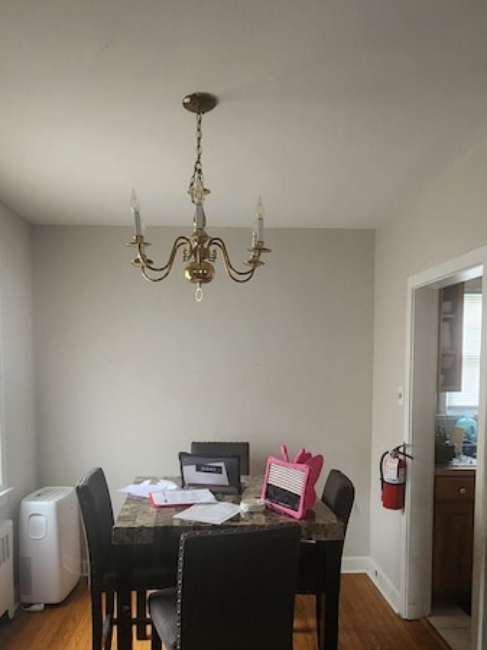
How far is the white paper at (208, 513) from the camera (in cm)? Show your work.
Edge pixels: (176, 513), (240, 513)
Physical size ≈ 26.5 cm
Apparent size = 240 − 176 = 64 px
Focal length ≈ 500 px
Depth = focal length × physical size ÷ apparent size = 500 × 26.5 ÷ 64 = 207.0 cm
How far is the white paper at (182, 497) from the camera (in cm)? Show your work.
Edge pixels: (148, 499), (214, 498)
Physical size ≈ 29.6 cm
Apparent size = √((214 − 148)² + (499 − 498)²) = 66 px
Depth = focal length × physical size ÷ apparent size = 500 × 29.6 ÷ 66 = 224.2 cm
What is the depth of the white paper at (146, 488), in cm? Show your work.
Edge pixels: (125, 494), (175, 482)
Physical size ≈ 26.0 cm
Apparent size = √((175 − 125)² + (494 − 482)²) = 51 px
Depth = focal length × physical size ÷ apparent size = 500 × 26.0 ÷ 51 = 254.9 cm
